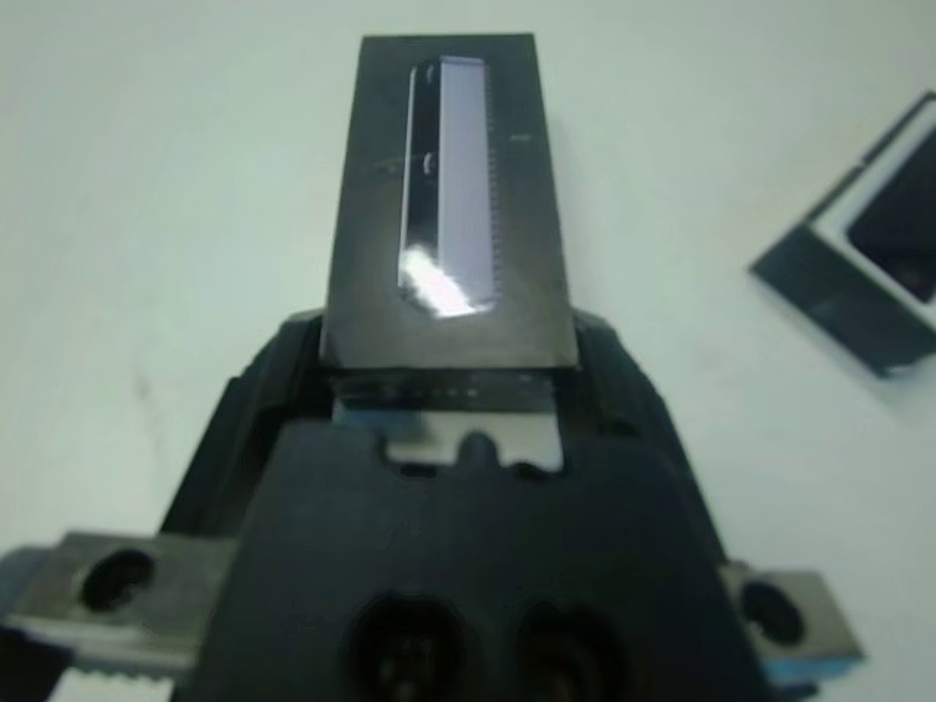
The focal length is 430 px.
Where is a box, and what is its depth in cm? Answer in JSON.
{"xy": [446, 285], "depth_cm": 9.2}
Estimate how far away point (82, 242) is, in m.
0.12
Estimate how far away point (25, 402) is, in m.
0.10
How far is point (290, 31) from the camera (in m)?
0.17
